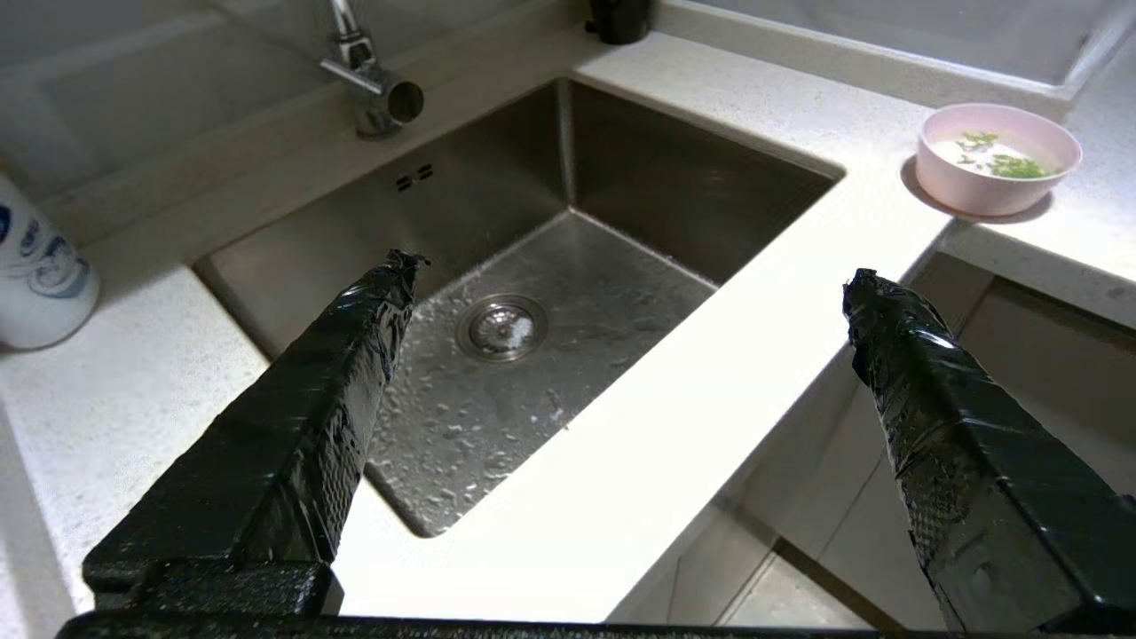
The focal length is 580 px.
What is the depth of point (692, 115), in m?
0.64
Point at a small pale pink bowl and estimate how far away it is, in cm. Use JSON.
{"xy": [976, 193], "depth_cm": 47.2}
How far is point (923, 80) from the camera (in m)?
0.60
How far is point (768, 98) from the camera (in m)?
0.63
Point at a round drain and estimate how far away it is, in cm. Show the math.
Location: (502, 325)
Opposite edges: (457, 328), (546, 328)
Span in the image = 546 - 457 = 89 px
True span ≈ 11.2 cm
Depth = focal length × true span / span in the image = 580 × 11.2 / 89 = 73.0 cm
